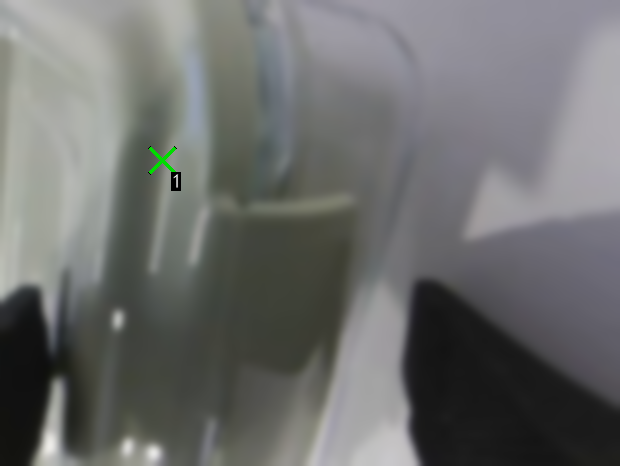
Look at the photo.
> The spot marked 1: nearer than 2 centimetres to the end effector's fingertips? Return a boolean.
false
